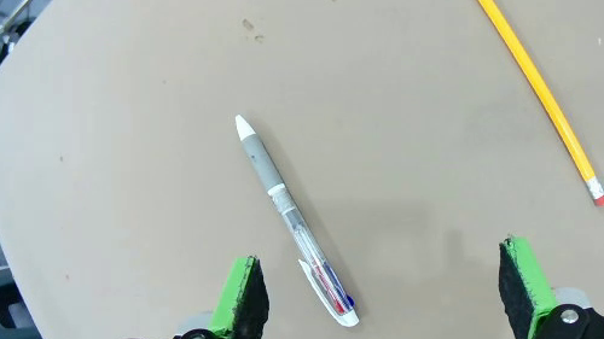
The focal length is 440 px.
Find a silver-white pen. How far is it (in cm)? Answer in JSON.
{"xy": [296, 221], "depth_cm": 24.8}
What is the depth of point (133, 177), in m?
0.280
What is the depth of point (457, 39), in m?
0.253
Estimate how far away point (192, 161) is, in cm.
27.3
